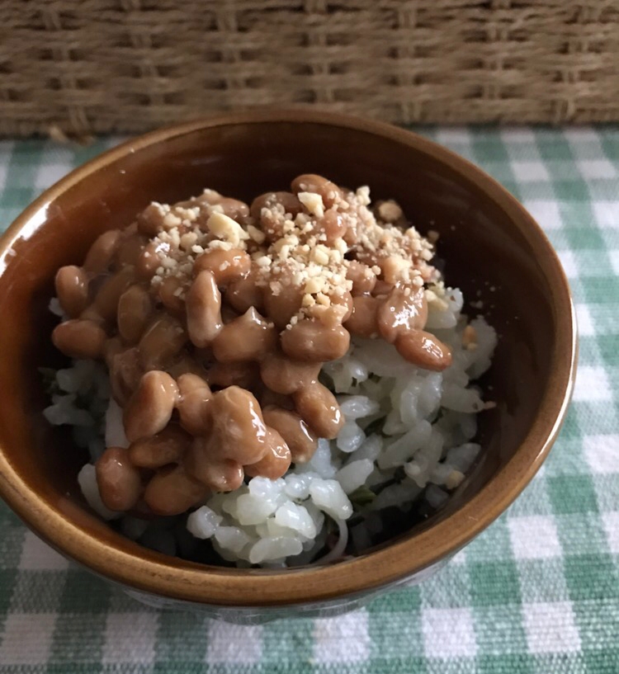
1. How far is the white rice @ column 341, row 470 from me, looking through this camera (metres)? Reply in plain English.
The white rice @ column 341, row 470 lies at roughly 0.221 metres from the camera.
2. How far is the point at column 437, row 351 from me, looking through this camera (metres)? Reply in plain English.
The point at column 437, row 351 lies at roughly 0.218 metres from the camera.
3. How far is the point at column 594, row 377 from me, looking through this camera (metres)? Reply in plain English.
The point at column 594, row 377 lies at roughly 0.269 metres from the camera.
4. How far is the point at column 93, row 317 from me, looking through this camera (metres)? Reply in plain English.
The point at column 93, row 317 lies at roughly 0.228 metres from the camera.
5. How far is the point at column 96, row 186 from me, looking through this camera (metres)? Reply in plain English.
The point at column 96, row 186 lies at roughly 0.244 metres from the camera.
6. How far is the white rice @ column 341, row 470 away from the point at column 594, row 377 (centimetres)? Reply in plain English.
The straight-line distance between the white rice @ column 341, row 470 and the point at column 594, row 377 is 7.9 centimetres.
